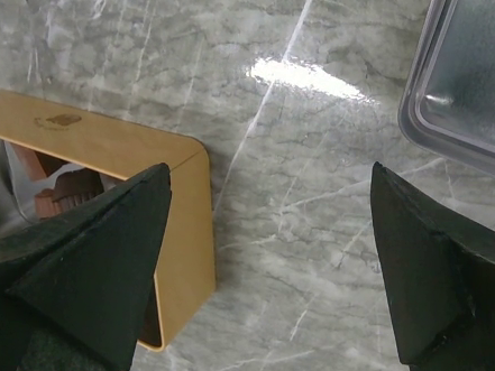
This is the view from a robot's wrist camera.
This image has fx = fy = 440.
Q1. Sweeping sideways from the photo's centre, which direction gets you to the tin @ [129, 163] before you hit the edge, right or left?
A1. left

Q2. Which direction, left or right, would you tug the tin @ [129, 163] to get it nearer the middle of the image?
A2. right

